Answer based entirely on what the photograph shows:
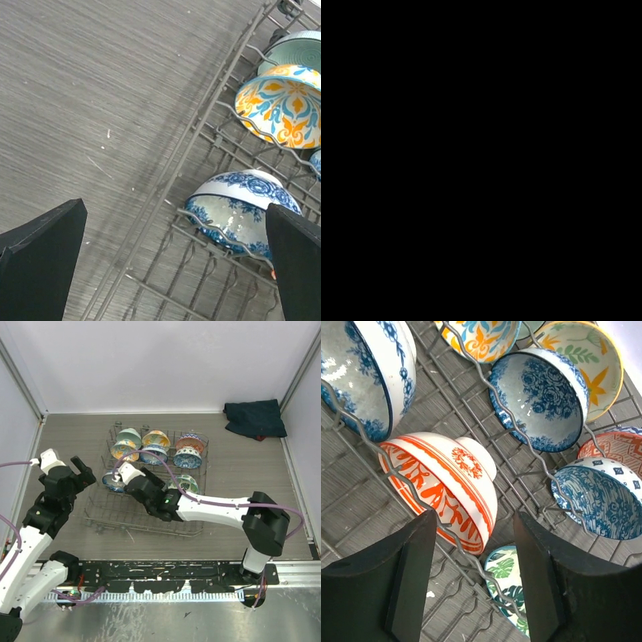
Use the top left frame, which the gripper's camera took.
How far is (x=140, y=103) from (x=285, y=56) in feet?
0.576

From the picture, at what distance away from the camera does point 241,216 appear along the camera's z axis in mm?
347

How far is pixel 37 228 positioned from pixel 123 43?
33.4cm

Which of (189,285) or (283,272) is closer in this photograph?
(283,272)

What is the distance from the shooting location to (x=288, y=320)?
11.6 centimetres

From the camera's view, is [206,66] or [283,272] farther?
[206,66]

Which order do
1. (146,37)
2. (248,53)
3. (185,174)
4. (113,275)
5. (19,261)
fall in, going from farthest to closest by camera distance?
(248,53)
(146,37)
(185,174)
(113,275)
(19,261)

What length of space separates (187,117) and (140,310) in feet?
0.730

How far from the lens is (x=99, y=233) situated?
32.9 cm

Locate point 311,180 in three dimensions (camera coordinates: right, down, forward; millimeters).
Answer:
(205, 26, 426)

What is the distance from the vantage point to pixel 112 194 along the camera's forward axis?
0.343 metres

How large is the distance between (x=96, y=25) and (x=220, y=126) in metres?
0.190

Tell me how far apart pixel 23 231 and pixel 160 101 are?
0.305 m

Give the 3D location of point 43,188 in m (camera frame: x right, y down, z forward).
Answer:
(-0.115, 0.028, 0.325)

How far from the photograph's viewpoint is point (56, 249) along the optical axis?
0.117m

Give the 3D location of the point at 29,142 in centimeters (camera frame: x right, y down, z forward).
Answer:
(-13.2, -1.8, 33.4)

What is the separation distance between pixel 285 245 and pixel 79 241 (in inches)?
3.44

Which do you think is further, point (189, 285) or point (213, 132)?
point (213, 132)

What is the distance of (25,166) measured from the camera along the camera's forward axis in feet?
1.070

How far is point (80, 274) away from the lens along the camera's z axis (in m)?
0.313

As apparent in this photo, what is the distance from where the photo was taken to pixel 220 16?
1.500 feet

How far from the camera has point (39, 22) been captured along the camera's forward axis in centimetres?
37.3

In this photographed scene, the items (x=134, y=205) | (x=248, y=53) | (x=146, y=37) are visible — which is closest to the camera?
(x=134, y=205)
